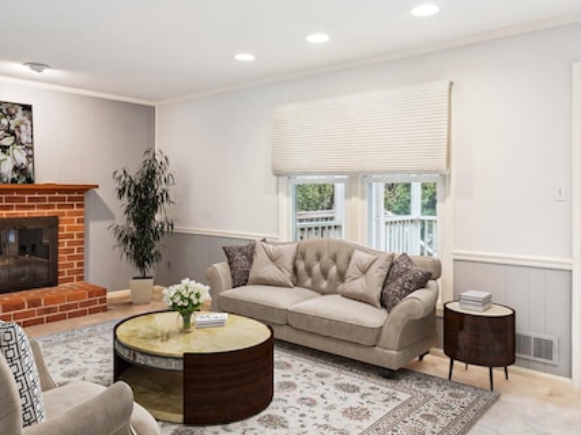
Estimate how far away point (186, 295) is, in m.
3.275
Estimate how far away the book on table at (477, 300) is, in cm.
353.1
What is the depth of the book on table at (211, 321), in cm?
341.5
